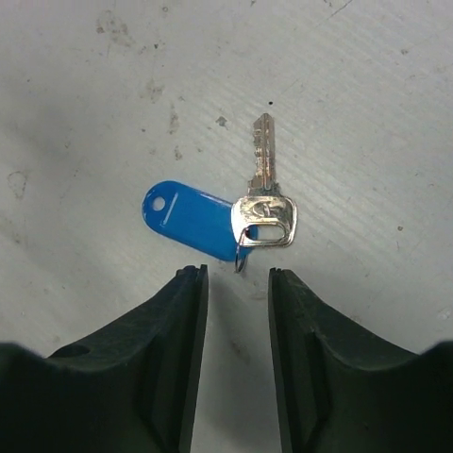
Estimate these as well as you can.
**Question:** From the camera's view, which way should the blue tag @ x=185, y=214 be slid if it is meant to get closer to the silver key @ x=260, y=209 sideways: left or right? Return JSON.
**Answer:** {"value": "right"}

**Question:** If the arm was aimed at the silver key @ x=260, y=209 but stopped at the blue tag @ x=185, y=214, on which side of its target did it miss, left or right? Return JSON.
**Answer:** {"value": "left"}

